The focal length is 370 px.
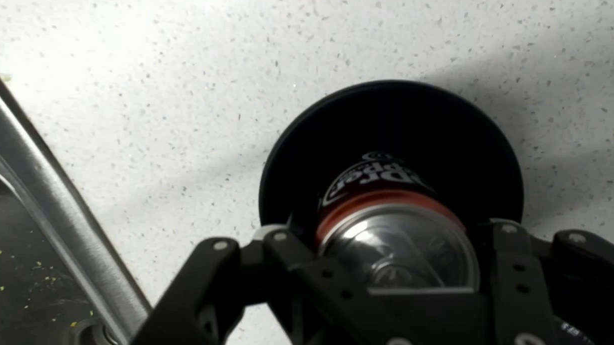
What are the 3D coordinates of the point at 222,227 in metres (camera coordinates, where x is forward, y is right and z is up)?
(0.250, -0.058, -0.038)

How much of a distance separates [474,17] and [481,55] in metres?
0.020

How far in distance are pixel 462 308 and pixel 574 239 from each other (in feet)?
0.183

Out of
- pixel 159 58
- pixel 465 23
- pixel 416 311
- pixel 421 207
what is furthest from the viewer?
pixel 159 58

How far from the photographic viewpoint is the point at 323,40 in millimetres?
204

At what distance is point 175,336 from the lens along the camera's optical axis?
3.22 inches

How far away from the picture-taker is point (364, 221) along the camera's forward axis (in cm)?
12.3

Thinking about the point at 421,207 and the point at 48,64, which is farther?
the point at 48,64

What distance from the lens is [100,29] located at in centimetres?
21.3

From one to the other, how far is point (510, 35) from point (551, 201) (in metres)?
0.103

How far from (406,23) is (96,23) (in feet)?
0.573

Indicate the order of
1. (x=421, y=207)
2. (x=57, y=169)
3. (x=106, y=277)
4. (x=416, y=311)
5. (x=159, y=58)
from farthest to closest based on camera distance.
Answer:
1. (x=106, y=277)
2. (x=57, y=169)
3. (x=159, y=58)
4. (x=421, y=207)
5. (x=416, y=311)

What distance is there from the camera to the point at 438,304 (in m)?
0.093

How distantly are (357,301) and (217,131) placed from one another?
0.547 feet

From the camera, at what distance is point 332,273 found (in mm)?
96

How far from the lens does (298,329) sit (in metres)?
0.105

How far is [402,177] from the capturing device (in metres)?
0.139

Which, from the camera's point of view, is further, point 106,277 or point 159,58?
point 106,277

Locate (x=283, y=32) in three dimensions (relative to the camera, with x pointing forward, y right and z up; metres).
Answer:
(0.205, -0.013, 0.078)

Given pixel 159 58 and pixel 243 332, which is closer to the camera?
pixel 159 58

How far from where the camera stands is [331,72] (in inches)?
8.25

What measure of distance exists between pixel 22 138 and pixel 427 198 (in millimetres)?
251

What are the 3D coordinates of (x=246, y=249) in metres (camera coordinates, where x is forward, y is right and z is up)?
(0.124, -0.020, -0.026)
